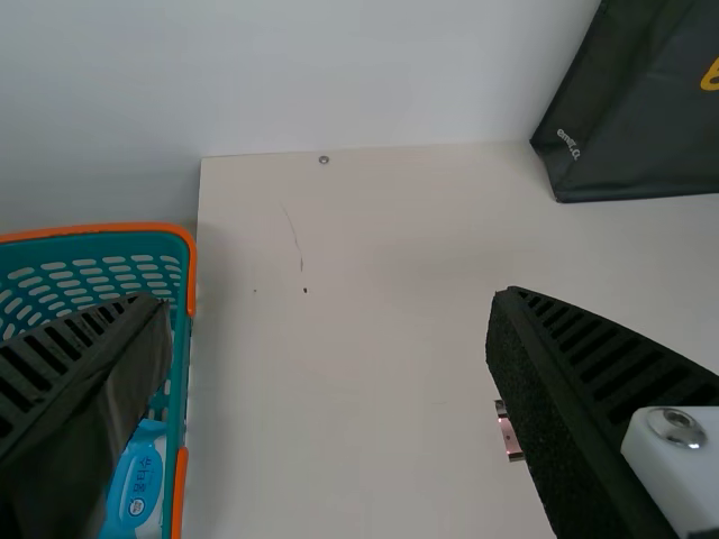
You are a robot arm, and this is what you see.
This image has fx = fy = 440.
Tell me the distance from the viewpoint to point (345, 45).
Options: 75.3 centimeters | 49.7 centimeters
49.7 centimeters
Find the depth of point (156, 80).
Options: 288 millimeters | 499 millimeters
499 millimeters
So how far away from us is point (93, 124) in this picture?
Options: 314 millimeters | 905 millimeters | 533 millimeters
533 millimeters
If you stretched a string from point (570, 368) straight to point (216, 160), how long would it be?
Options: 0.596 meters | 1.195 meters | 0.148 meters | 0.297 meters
0.596 meters
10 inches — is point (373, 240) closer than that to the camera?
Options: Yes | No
No
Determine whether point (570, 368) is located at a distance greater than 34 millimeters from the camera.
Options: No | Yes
Yes
